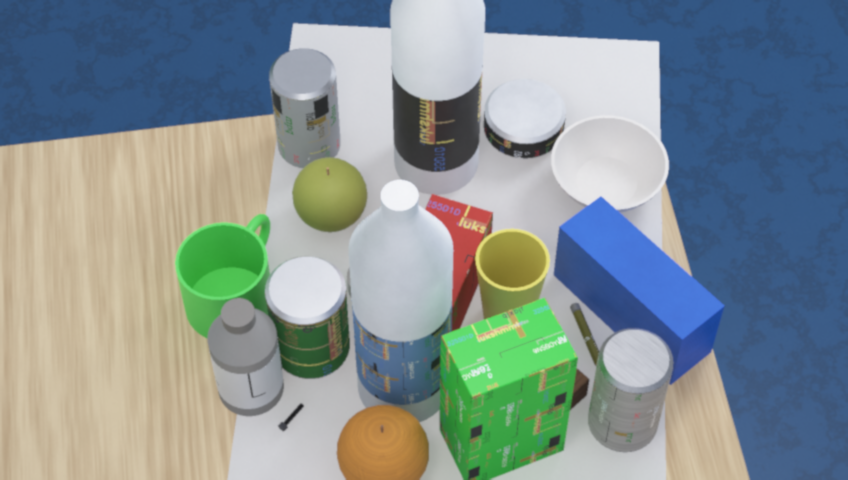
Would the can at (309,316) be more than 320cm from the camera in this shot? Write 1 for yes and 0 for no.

0

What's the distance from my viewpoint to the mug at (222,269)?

about 166cm

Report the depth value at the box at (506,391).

about 140cm

